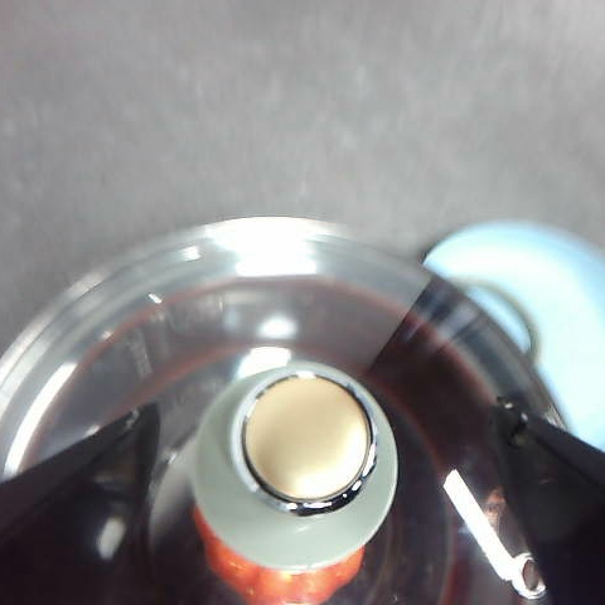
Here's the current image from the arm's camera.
gripper has to go right for the blue plate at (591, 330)? Reply YES or NO.
YES.
gripper has to go right for the lid at (199, 324)? Reply YES or NO.
NO.
What is the depth gap between the gripper fingertips and the lid at (199, 324), along the approach direction only? I need it in inches.
The lid at (199, 324): 6.0 inches.
